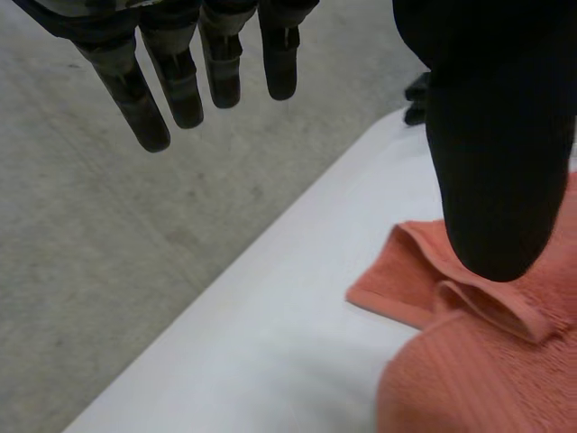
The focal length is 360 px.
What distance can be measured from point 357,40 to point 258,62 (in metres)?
0.340

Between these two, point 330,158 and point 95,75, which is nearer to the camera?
point 95,75

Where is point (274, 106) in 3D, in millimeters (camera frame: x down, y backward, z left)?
(-247, -774, 33)

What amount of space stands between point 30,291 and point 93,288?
0.081 metres

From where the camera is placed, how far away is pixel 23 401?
1.617 ft

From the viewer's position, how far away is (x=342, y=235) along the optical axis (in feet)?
1.571

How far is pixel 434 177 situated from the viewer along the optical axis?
458 mm

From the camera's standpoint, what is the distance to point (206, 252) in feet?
2.163

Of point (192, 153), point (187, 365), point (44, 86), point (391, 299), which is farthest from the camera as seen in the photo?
point (192, 153)

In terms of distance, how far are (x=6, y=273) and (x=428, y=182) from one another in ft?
1.943

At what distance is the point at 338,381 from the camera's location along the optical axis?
0.270 m

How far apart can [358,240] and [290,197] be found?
1.174ft

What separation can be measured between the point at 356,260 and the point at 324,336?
4.24 inches

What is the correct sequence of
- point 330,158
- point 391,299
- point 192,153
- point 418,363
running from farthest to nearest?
point 330,158
point 192,153
point 391,299
point 418,363

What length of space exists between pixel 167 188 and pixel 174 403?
367mm

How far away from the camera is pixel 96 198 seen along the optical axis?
567mm

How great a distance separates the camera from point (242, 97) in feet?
2.403

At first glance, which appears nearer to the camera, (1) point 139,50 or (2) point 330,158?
(1) point 139,50

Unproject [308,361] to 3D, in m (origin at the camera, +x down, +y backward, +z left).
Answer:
(0.124, -0.309, -0.017)

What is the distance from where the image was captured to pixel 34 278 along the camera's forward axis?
0.512 m

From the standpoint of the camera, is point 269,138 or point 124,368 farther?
point 269,138

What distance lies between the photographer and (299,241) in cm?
56.1

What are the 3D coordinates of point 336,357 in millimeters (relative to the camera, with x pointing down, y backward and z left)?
(114, -291, -39)
